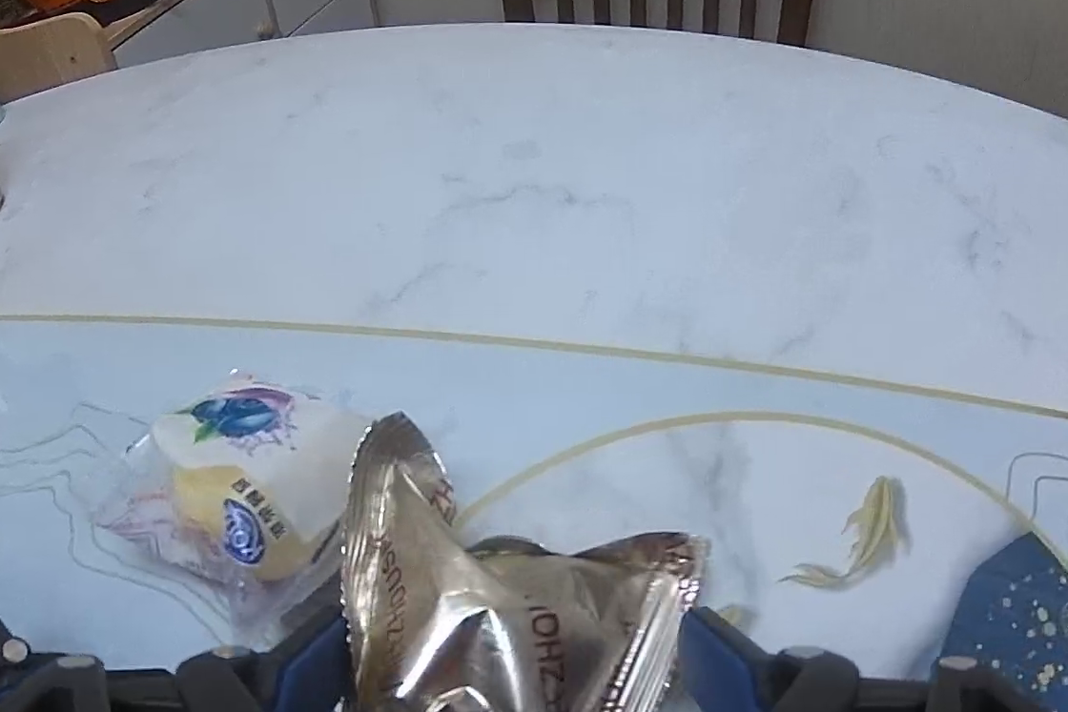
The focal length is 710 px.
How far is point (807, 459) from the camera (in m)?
0.210
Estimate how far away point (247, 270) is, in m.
0.287
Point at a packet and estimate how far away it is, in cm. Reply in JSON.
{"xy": [510, 661], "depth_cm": 12.0}
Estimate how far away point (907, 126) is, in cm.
32.8
